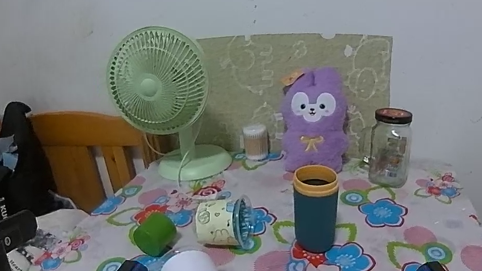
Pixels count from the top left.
Q1. Looking from the bottom of the picture upward, is the cup at (316, 183) seen later than the green fan at (158, 80)?
A) yes B) no
A1. B

Q2. After the purple plush at (313, 108) and the green fan at (158, 80) trade places, the purple plush at (313, 108) ends up on which side of where it started in the image, right or left?
A) right B) left
A2. B

Q3. A tight bounding box around the green fan at (158, 80) must grow to also include the purple plush at (313, 108). Which side edge has to be pushed outward, the left or right one?
A) right B) left
A3. A

Q4. If your eyes travel up the frame, which of the green fan at (158, 80) or the cup at (316, 183) is the final one they meet?
A) the cup B) the green fan
A4. B

Q5. Nudging the cup at (316, 183) so it sits nearer the image's vertical centre line means moving it which way, left or right?
A) right B) left
A5. B

